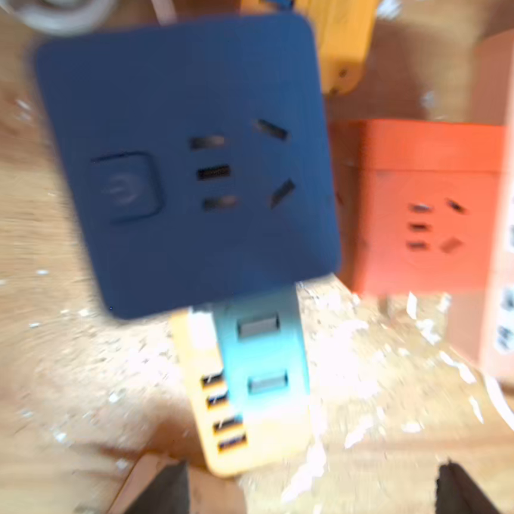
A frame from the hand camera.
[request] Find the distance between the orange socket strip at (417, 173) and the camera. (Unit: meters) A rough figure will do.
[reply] Maybe 0.15 meters.
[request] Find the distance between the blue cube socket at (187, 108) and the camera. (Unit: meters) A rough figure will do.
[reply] Maybe 0.09 meters.
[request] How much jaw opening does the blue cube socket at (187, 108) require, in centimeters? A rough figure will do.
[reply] roughly 6 centimeters
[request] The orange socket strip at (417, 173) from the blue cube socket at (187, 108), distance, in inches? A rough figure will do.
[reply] 4 inches
